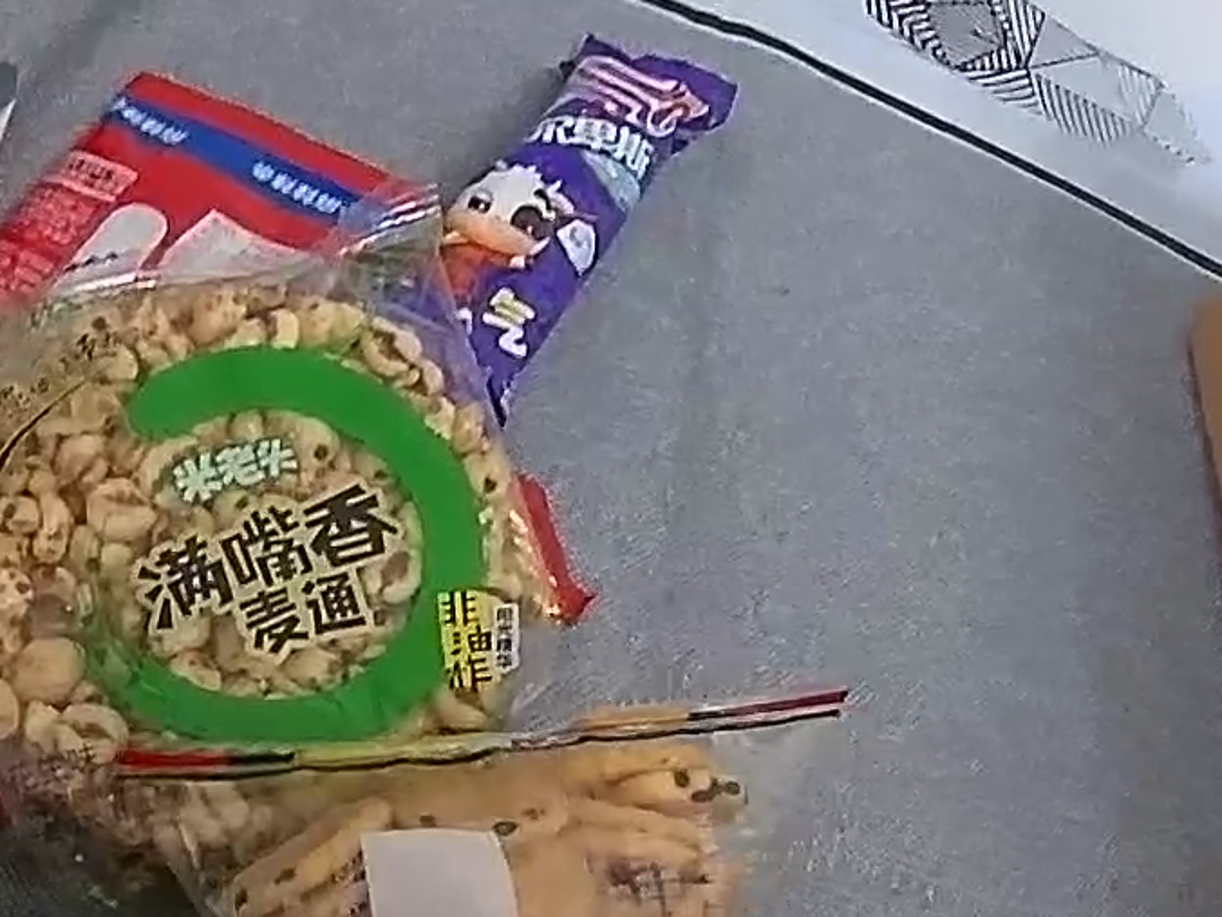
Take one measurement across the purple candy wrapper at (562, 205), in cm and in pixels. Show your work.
Actual size ≈ 2.5 cm
Endpoints: (502, 160), (613, 244)
Apparent size = √((613 − 502)² + (244 − 160)²) = 139 px
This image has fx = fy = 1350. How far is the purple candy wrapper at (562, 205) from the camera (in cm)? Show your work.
Depth = focal length × actual size / apparent size = 1350 × 2.5 / 139 = 24.3 cm
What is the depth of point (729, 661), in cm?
22.9
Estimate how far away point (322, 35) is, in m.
0.26
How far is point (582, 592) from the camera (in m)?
0.22
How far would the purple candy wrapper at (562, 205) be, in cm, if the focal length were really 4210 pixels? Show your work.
Depth = focal length × actual size / apparent size = 4210 × 2.5 / 139 = 75.7 cm
